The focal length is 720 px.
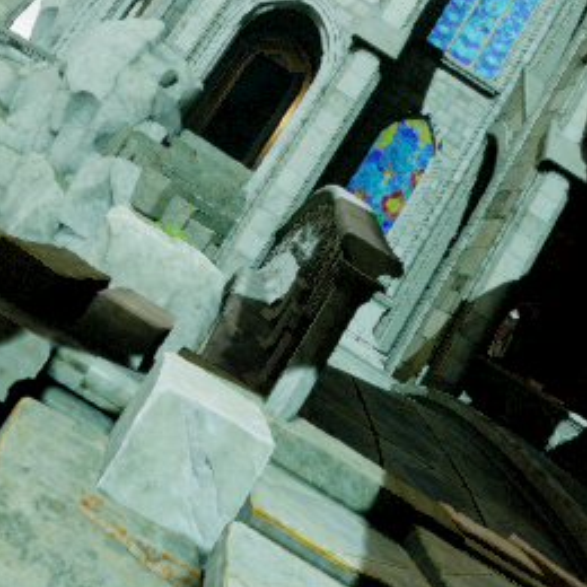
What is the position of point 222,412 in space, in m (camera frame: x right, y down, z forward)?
(-0.27, 0.43, 3.03)

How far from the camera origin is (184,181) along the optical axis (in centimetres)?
1627

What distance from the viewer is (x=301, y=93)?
24008 mm

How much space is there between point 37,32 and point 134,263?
28671 mm

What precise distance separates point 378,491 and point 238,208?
14.6m

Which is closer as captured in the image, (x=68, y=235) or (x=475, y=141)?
(x=68, y=235)

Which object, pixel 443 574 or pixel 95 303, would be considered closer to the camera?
pixel 443 574

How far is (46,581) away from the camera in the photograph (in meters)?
2.27

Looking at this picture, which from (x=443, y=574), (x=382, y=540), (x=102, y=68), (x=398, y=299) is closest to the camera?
(x=443, y=574)

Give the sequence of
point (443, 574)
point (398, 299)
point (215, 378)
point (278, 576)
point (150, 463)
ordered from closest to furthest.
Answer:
point (278, 576) → point (150, 463) → point (443, 574) → point (215, 378) → point (398, 299)

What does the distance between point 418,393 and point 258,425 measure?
8.83 m

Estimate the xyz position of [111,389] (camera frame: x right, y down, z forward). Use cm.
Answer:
(-83, 40, 360)

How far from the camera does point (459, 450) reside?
775 centimetres

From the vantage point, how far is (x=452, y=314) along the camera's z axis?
44.1ft

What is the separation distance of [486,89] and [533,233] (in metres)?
7.23

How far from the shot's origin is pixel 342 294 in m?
3.92

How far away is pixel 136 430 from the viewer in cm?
296

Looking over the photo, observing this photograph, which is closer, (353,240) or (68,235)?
(353,240)

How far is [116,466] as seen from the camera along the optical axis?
2.97 m

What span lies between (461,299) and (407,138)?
1504 centimetres

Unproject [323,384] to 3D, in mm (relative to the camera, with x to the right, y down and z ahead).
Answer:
(286, 747, 6767)

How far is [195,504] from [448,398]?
7886 millimetres

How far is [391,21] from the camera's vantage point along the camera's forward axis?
13.1 m
